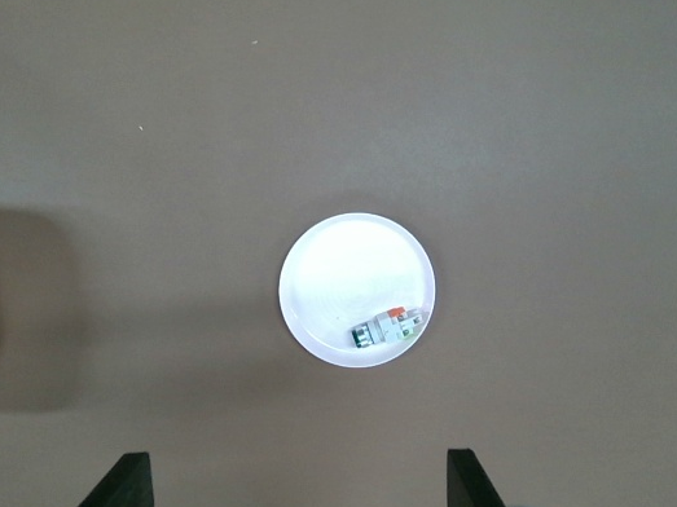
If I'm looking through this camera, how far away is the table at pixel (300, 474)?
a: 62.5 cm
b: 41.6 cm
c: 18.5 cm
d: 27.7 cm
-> a: 62.5 cm
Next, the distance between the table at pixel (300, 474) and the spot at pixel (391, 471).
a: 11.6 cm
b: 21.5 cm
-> a: 11.6 cm
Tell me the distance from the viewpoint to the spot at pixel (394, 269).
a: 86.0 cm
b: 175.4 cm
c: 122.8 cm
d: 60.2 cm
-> d: 60.2 cm
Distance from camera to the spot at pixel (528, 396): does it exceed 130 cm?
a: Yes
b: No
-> b: No
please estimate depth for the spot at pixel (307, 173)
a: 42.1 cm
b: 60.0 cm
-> b: 60.0 cm
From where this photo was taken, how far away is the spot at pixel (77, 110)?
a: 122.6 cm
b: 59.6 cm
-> b: 59.6 cm
